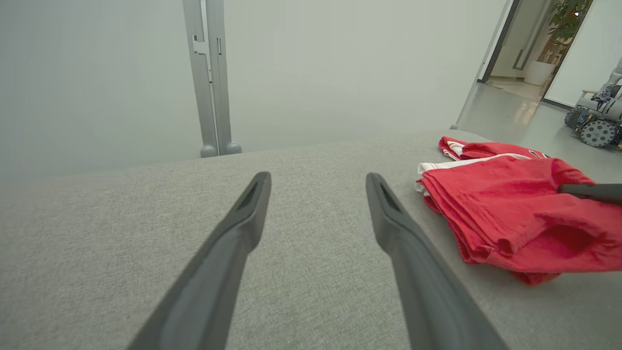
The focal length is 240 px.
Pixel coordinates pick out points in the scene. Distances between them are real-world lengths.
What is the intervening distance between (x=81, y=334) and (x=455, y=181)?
1.171ft

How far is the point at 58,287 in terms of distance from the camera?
6.46 inches

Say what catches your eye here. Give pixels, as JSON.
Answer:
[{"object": "wheeled machine", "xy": [595, 124]}]

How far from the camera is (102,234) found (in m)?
0.210

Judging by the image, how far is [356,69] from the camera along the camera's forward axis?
707 millimetres

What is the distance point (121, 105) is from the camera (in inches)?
20.26

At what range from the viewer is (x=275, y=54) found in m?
0.592

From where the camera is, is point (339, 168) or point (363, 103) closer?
point (339, 168)

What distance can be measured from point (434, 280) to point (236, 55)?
614 mm

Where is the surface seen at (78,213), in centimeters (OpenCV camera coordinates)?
(-23.3, 4.8, 22.8)

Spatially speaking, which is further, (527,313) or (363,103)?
(363,103)

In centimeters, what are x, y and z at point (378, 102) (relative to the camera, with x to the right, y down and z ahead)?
(23.2, -21.7, 80.2)

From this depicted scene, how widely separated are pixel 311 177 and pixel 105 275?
0.749 feet

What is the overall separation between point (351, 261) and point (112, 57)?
595 mm

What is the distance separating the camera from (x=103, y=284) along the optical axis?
0.561 ft

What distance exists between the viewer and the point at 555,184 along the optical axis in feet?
0.840

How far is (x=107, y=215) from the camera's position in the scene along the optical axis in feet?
0.757

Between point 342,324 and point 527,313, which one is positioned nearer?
point 342,324
